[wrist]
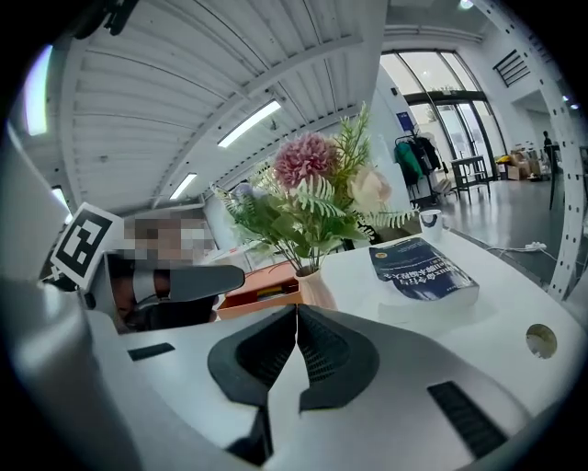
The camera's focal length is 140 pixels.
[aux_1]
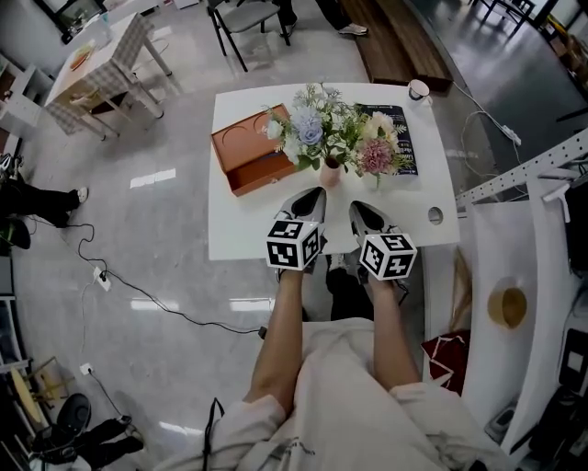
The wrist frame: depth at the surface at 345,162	0.10 m
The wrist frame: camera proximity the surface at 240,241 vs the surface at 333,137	the surface at 333,137
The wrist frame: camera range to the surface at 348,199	0.11 m
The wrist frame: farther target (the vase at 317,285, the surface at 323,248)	the vase at 317,285
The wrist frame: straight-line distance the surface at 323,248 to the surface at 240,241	0.14 m
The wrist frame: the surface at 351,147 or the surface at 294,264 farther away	the surface at 294,264
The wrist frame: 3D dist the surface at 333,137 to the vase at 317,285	0.19 m
